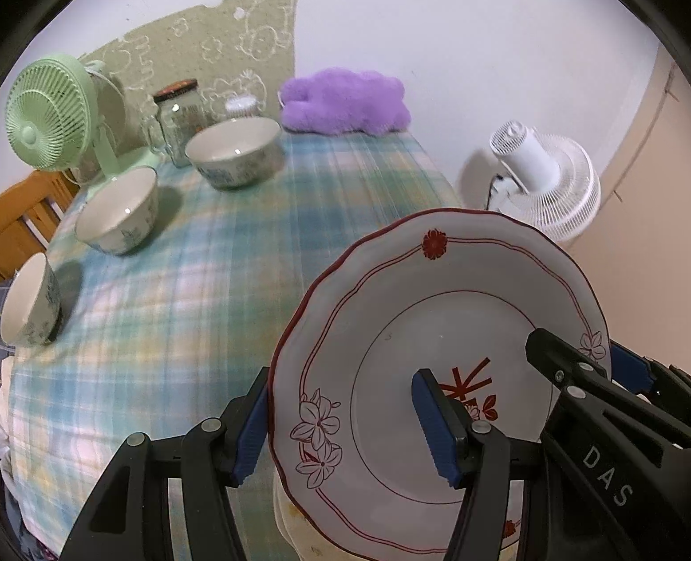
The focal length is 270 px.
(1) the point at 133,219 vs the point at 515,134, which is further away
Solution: Probably the point at 515,134.
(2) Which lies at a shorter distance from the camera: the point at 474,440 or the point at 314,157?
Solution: That would be the point at 474,440.
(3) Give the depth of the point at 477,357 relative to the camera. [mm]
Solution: The camera is 119 millimetres from the point at 477,357.
